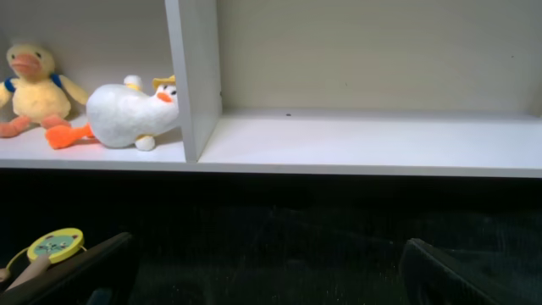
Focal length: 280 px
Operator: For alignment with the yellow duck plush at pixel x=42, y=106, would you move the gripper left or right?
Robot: left
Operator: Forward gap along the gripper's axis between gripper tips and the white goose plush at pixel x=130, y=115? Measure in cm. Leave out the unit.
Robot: 22.6
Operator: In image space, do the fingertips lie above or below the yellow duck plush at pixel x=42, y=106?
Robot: Below.
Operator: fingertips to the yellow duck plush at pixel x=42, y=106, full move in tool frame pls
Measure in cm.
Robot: left 31.8, then down 4.6, then forward 28.6
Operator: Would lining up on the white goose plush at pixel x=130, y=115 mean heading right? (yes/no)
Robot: No.
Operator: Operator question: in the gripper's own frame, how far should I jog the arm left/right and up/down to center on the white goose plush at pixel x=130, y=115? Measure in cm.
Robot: left 16.4, then down 3.7
